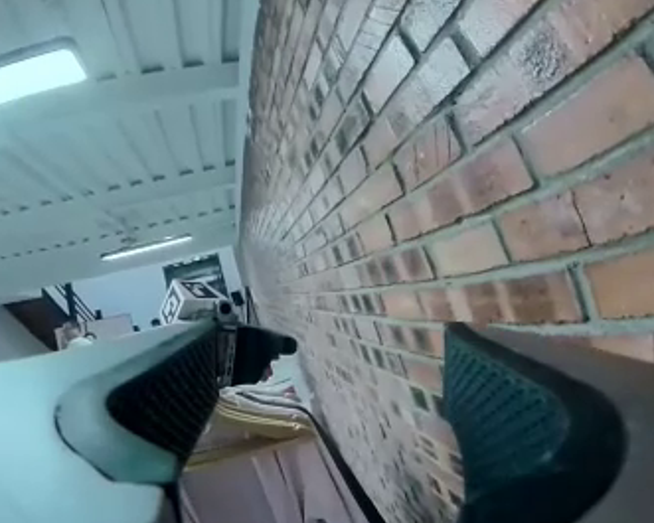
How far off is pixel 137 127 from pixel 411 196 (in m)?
2.093

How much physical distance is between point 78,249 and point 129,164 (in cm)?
221.9

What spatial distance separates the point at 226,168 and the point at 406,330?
109.06 inches

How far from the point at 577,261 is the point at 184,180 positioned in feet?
10.049

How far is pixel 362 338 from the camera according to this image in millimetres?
724

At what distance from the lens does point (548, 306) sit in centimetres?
23.9

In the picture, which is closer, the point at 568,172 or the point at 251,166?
the point at 568,172

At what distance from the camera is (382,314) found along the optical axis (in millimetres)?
582

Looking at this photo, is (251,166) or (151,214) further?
(151,214)

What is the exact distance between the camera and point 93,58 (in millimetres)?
995

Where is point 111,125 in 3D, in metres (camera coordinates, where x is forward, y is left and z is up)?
(1.559, 1.442, 0.819)

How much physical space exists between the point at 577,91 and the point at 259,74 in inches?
39.11

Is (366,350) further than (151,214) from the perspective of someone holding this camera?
No

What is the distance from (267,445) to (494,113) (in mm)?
687

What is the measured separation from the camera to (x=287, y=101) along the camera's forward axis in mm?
704

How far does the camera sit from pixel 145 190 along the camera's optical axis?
2.574 m

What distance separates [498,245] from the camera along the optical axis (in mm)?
271

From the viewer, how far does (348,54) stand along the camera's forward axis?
14.93 inches

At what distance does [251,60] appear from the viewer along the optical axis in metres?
0.923

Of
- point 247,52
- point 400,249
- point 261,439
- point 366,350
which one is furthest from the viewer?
point 247,52

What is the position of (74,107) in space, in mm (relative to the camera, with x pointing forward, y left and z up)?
(1136, 1358, 725)

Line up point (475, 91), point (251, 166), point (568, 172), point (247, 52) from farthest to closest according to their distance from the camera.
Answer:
point (251, 166) > point (247, 52) > point (475, 91) > point (568, 172)

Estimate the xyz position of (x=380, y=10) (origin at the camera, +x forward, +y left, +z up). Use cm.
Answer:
(28.0, -7.0, 30.4)
